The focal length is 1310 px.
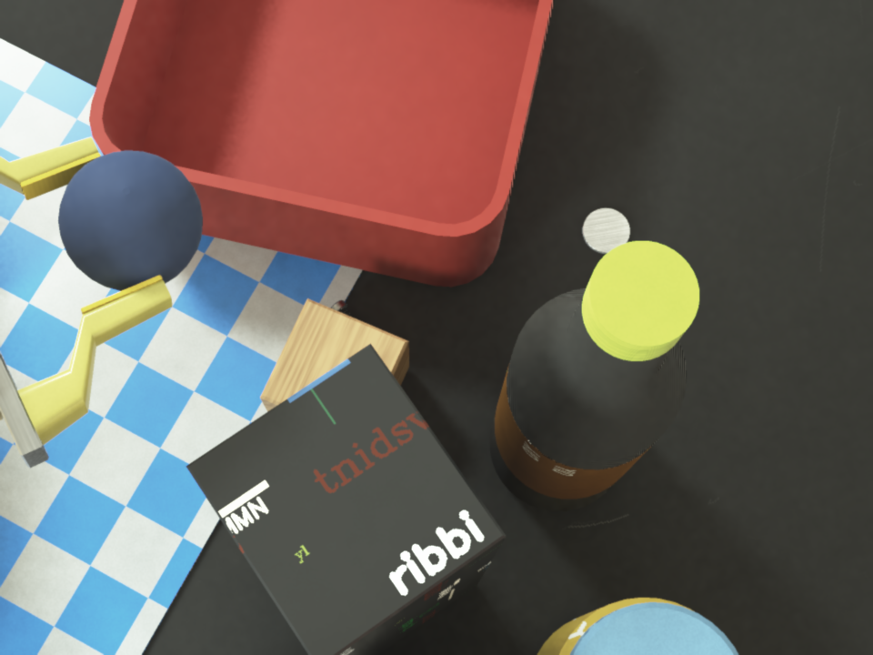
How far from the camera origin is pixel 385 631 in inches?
16.52

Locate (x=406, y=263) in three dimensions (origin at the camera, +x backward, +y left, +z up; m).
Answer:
(-0.574, 0.013, 0.028)

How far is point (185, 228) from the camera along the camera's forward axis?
1.186 ft

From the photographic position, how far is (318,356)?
21.22 inches

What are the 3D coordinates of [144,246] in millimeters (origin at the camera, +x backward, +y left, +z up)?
(-355, 79, 22)

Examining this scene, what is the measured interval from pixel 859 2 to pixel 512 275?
22.1cm

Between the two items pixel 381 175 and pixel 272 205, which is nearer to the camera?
pixel 272 205

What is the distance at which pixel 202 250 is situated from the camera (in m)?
0.60

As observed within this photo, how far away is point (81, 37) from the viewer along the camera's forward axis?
2.062 ft

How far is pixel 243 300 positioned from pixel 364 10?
0.15m

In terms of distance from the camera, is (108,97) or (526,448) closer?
(526,448)

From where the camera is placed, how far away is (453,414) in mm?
583

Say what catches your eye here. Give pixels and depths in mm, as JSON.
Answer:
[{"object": "coin", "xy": [606, 230], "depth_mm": 604}, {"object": "ball", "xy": [130, 219], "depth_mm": 352}]

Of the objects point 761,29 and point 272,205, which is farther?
point 761,29

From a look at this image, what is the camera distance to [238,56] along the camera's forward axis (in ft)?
2.04

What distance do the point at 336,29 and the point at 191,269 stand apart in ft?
0.44

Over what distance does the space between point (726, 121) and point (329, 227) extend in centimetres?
20.3

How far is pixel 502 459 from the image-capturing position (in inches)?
21.28
